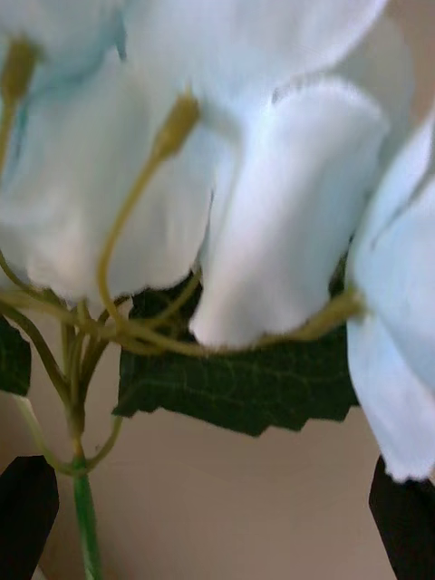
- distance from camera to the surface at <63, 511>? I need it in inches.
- 5.3 inches
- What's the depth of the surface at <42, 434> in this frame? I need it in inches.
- 5.2 inches
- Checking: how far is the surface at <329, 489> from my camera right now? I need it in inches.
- 4.9 inches
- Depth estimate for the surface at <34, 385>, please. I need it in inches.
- 5.2 inches
